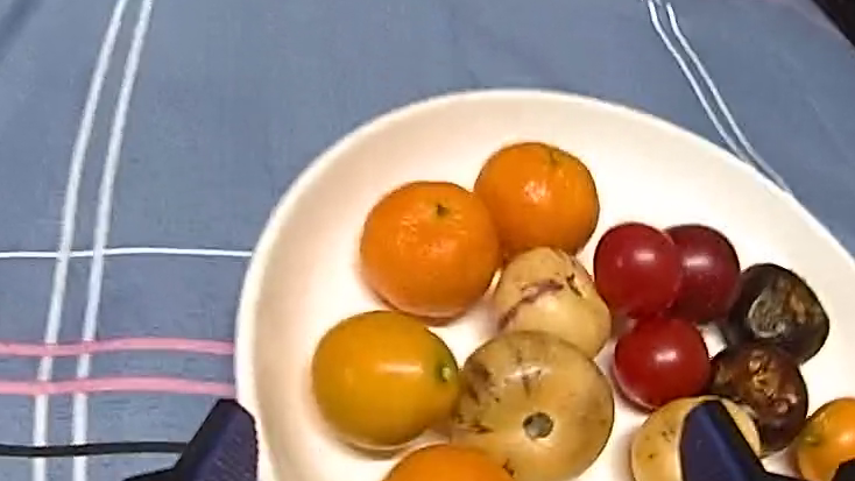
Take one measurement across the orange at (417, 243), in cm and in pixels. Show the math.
Actual span ≈ 4.3 cm
Edges: (365, 224), (495, 271)
Span in the image = √((495 - 365)² + (271 - 224)²) = 138 px
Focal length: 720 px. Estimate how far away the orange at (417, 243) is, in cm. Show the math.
Distance = focal length × actual span / span in the image = 720 × 4.3 / 138 = 22.4 cm
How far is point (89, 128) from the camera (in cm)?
25.4
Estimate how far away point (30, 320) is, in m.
0.196
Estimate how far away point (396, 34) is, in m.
0.359
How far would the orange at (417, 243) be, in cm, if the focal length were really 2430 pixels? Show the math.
Distance = focal length × actual span / span in the image = 2430 × 4.3 / 138 = 75.7 cm
